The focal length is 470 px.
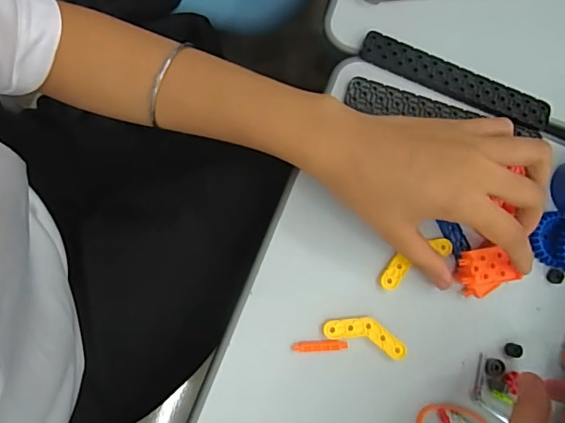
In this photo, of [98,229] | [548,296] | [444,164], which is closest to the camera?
[444,164]

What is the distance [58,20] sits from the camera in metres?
0.310

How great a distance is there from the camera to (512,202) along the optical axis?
0.294m

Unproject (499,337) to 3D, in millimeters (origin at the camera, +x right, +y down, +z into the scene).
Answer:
(154, 90, 346)

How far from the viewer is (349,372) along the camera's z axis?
1.075ft

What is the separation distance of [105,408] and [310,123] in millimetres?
324

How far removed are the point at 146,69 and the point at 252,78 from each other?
2.87 inches

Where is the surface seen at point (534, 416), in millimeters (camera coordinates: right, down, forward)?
(139, 114, 272)

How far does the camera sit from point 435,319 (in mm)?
343

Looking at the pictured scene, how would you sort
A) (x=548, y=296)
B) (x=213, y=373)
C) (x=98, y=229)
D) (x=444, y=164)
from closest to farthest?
(x=444, y=164) → (x=213, y=373) → (x=548, y=296) → (x=98, y=229)

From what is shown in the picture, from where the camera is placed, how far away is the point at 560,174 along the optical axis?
37.2cm

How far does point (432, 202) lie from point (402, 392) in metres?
0.140

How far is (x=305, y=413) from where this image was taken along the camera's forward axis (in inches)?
12.68

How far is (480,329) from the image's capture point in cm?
34.6

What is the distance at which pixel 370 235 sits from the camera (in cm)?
34.1

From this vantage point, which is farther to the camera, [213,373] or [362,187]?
[213,373]

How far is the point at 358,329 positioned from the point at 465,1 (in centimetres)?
53.6

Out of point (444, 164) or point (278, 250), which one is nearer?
point (444, 164)

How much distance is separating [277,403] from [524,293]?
195 mm

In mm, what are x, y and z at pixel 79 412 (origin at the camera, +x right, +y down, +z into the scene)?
(-175, 173, 400)

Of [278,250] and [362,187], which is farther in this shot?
[278,250]

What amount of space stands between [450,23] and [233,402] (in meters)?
0.604

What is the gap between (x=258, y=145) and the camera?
31.2 centimetres
